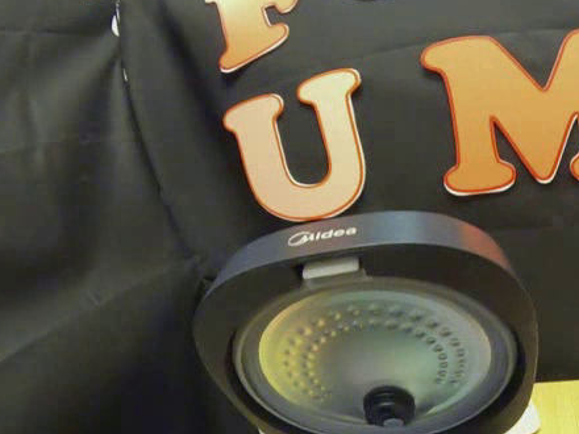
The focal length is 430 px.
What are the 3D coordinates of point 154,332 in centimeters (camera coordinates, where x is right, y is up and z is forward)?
(-31.4, -26.8, 88.5)

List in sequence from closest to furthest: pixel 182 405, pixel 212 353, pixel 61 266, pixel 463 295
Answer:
pixel 463 295 < pixel 212 353 < pixel 61 266 < pixel 182 405

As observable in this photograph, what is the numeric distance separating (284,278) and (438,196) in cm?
52.4

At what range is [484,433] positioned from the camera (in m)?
0.286

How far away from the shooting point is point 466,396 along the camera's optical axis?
280mm

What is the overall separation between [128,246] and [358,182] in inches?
20.62

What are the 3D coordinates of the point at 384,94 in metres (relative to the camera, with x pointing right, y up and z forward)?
(0.151, 0.251, 0.708)

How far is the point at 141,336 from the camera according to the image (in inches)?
33.43

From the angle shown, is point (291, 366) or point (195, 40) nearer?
point (291, 366)

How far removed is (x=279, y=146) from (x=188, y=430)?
30.13 inches

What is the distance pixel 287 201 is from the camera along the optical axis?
86.3 centimetres

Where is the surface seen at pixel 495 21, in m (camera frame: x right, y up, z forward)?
(0.298, 0.393, 0.578)

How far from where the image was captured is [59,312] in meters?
0.689

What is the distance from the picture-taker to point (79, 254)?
0.780 metres

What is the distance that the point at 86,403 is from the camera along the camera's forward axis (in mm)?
662

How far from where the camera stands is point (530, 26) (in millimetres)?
547

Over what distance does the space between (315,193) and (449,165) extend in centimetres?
26.9

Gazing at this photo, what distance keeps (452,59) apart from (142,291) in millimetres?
793

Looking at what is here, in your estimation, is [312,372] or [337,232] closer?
[337,232]

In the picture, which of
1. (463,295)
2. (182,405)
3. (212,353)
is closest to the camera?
(463,295)

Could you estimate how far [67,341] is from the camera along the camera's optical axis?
2.232 feet

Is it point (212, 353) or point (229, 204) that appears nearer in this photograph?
point (212, 353)

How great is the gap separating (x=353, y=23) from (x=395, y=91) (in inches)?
7.36
